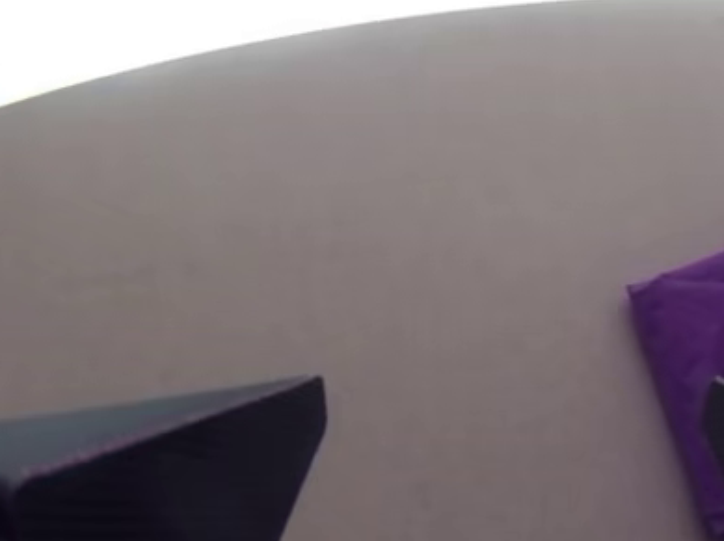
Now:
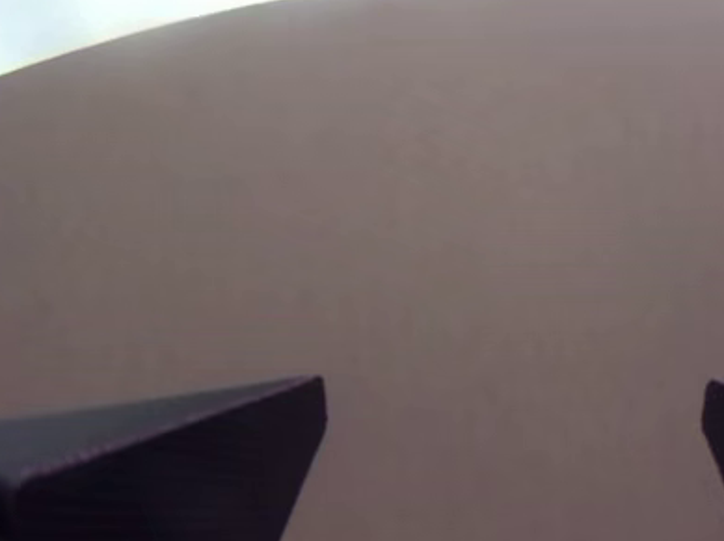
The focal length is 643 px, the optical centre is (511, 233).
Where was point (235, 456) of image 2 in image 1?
on the gripper
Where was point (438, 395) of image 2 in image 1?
[380, 499]
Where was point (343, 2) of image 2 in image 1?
[253, 64]
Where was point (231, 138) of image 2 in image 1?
[141, 227]
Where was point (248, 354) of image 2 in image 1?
hidden
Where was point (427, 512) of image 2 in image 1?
out of view
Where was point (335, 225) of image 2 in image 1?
[259, 324]
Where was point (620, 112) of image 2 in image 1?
[548, 179]
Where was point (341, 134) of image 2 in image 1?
[258, 220]
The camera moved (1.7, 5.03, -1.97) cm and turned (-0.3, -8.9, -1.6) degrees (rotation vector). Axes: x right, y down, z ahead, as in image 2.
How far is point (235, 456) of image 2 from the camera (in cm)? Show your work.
Match in image 1: it moves with the camera, so can't triangulate
Depth ≈ 7.7 cm
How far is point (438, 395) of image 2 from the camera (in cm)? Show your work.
Match in image 1: (380, 499)
Lens distortion: too large to triangulate
Depth ≈ 34.8 cm
